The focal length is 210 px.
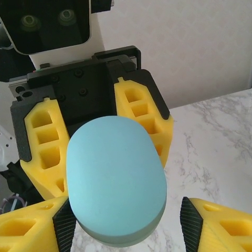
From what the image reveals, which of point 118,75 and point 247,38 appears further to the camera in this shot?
point 247,38

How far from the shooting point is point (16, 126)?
11.7 cm

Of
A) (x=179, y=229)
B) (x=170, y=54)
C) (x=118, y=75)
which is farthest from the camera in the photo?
(x=170, y=54)

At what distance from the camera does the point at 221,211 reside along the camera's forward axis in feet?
0.242

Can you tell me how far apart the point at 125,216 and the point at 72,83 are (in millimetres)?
102

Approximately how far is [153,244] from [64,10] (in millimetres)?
412

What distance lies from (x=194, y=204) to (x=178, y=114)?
63.8 cm

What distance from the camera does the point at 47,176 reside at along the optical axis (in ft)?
0.332

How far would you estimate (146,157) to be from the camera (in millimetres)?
87

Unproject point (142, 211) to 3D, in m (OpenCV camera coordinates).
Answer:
(0.006, 0.032, 0.076)

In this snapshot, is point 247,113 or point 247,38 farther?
point 247,38

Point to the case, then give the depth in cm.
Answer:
(114, 178), 8.2 cm

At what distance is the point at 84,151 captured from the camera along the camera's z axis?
0.088 metres

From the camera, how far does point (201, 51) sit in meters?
0.686

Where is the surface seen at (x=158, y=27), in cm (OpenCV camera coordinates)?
(9.8, -29.8, 62.0)

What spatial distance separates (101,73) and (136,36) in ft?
1.749

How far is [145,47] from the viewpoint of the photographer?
64.9 cm

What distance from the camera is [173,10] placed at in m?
0.596
